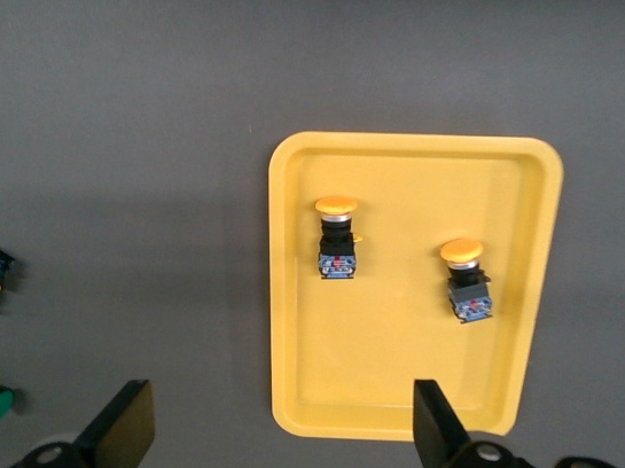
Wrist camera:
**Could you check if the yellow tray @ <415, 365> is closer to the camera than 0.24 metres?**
No.

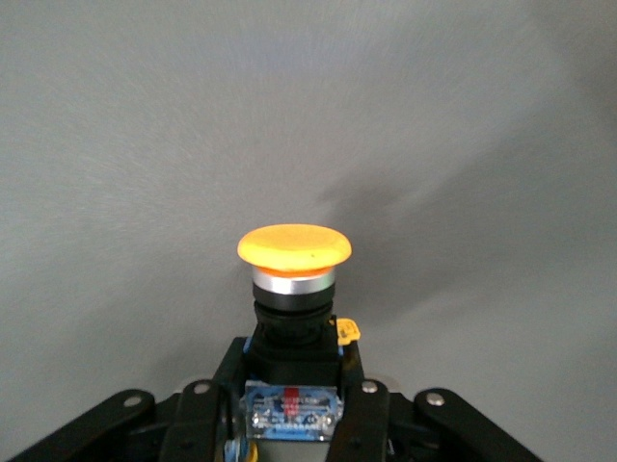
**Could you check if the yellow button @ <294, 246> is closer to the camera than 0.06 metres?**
No.

